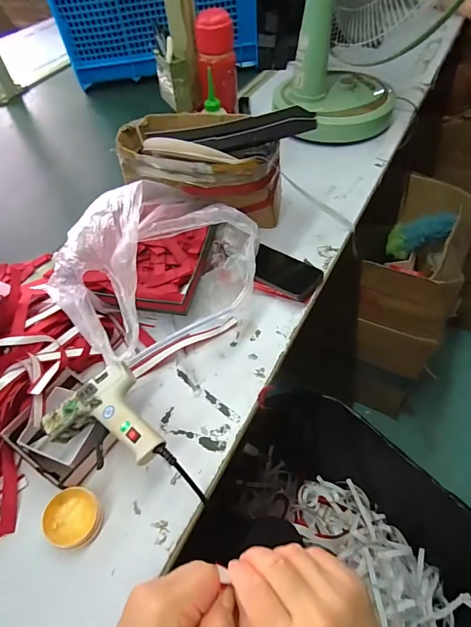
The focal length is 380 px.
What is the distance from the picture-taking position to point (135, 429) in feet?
1.295

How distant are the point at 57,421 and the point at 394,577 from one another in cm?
70.5

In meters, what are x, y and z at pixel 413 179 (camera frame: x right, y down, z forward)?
(0.441, -0.333, 0.939)

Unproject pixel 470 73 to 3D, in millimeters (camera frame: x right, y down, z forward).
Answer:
(813, -831, 1310)

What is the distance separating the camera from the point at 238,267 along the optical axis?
0.516m

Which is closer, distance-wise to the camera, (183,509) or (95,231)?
(183,509)

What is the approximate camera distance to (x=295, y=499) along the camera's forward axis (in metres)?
0.865

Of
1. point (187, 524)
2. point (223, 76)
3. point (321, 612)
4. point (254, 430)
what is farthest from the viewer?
point (254, 430)

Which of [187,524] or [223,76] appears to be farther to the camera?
[223,76]

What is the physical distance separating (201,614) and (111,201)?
0.439 m

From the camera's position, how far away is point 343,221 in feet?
2.118

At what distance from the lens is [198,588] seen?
0.236m

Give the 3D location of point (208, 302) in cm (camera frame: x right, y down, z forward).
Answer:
(-3.8, -1.5, 52.9)

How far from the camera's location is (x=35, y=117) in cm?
107.4

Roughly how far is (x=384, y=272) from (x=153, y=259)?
477 millimetres

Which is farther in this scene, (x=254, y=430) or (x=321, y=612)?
(x=254, y=430)

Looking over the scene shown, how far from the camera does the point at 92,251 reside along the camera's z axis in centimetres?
45.1

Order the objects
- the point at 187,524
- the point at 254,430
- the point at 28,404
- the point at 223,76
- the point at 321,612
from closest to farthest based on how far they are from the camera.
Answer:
the point at 321,612
the point at 187,524
the point at 28,404
the point at 223,76
the point at 254,430

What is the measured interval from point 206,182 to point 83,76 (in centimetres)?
74.2

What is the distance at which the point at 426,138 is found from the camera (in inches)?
58.09

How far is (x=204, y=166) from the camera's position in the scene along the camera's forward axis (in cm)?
55.1

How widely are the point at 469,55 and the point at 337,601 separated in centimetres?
169.9

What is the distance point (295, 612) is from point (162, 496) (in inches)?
9.12
